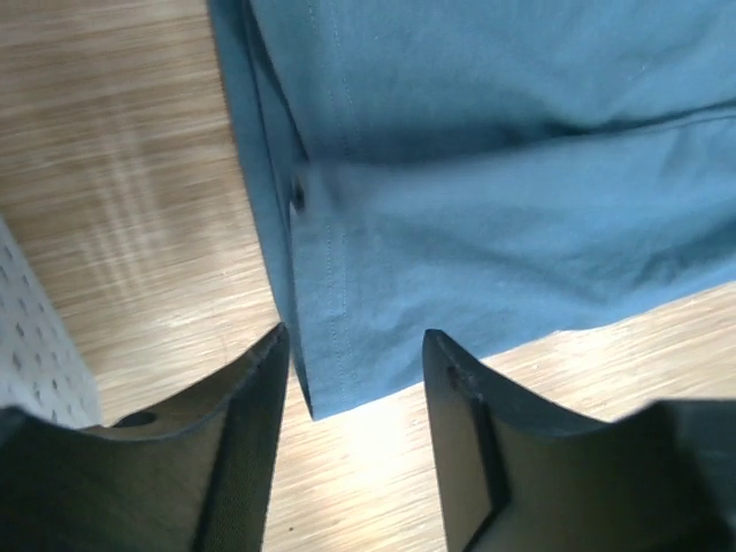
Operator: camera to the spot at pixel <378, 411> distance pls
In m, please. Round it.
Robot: 0.26
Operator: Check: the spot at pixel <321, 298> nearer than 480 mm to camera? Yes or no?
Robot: yes
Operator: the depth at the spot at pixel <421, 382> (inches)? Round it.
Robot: 10
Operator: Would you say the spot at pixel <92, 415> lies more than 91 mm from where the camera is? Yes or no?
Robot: yes
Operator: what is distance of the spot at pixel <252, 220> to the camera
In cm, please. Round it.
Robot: 18
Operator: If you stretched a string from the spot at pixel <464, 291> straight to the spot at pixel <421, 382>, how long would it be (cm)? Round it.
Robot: 6
